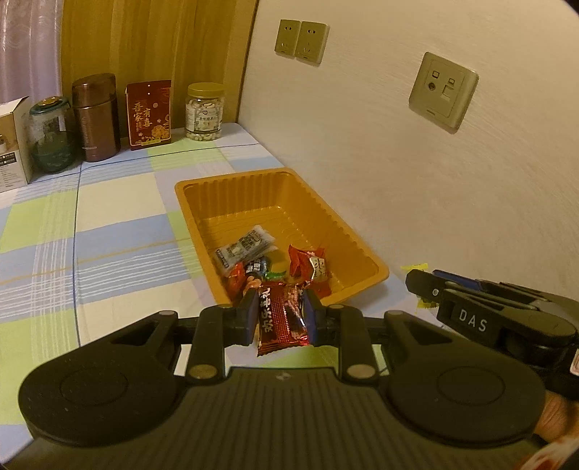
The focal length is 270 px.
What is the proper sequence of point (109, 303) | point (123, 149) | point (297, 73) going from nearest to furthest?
point (109, 303)
point (297, 73)
point (123, 149)

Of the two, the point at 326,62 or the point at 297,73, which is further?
the point at 297,73

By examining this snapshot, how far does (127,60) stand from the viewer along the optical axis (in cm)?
48.4

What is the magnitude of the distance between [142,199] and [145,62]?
14.64 inches

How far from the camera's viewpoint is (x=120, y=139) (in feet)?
1.915

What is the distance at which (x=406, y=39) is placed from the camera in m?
0.290

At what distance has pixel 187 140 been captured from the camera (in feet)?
2.109

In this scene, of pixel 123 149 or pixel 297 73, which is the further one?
pixel 123 149

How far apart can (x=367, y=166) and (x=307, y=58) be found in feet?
0.858

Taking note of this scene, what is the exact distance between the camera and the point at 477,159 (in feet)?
0.878

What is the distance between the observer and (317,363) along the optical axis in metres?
0.290

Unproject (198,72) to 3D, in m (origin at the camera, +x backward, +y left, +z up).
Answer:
(-0.611, 0.220, 0.419)

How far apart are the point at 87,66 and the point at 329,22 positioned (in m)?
0.552

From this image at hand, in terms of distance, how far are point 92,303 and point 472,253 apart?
51.2cm

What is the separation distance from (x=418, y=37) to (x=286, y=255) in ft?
1.274

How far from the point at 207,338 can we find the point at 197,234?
0.262m

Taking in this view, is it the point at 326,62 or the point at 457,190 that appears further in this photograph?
the point at 326,62

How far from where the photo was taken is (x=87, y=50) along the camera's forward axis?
1.317 ft

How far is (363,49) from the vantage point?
36.0cm

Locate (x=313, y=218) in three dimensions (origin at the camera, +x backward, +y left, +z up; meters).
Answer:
(-0.433, -0.052, 0.017)

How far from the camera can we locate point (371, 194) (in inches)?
17.16

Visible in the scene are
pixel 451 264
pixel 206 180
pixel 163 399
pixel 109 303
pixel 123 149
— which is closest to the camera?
pixel 163 399

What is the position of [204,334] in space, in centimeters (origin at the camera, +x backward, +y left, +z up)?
(-7.9, 2.4, -3.3)
